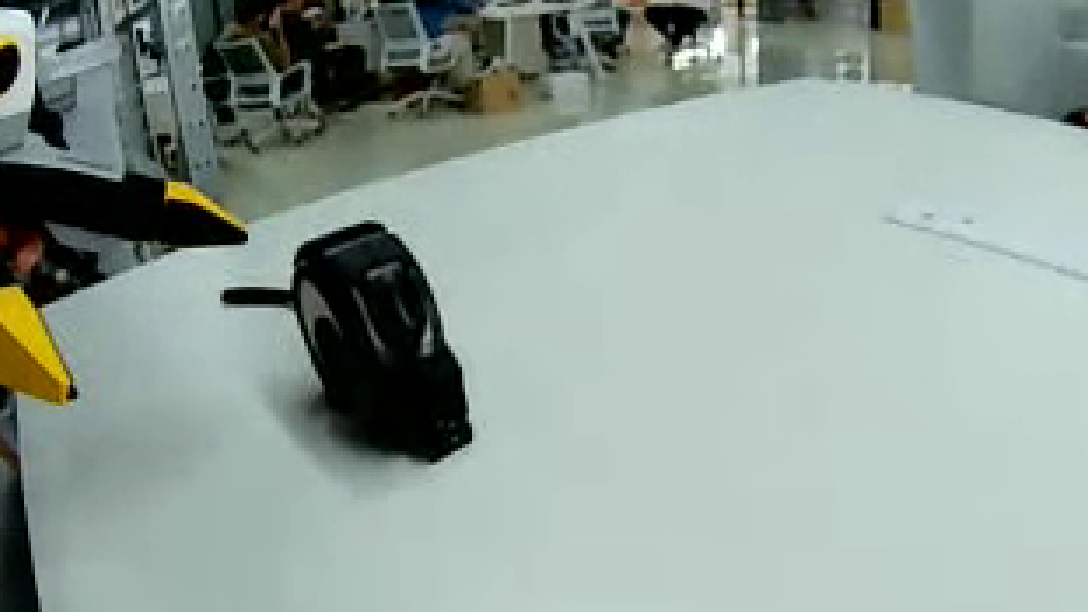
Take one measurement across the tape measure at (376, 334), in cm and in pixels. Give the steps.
Physical size ≈ 11.2 cm
Edges: (294, 252), (470, 428)
Apparent size = √((470 − 294)² + (428 − 252)²) = 249 px
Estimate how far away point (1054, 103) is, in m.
1.080
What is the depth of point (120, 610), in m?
0.227
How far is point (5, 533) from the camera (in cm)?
27.7
